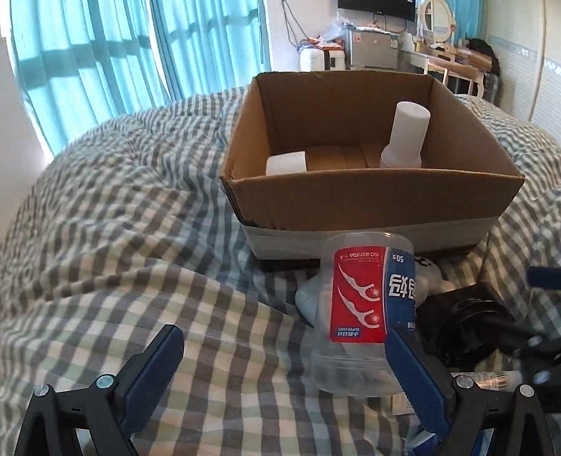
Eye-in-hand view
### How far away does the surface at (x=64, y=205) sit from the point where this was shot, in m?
Around 0.192 m.

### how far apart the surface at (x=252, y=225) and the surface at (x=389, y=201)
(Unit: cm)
Around 8.9 cm.

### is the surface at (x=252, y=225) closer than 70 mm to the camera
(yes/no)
No.

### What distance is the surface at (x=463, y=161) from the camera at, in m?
Around 0.208 m.

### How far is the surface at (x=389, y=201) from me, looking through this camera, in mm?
Around 148 mm.

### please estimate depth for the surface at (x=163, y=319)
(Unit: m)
Around 0.126 m.

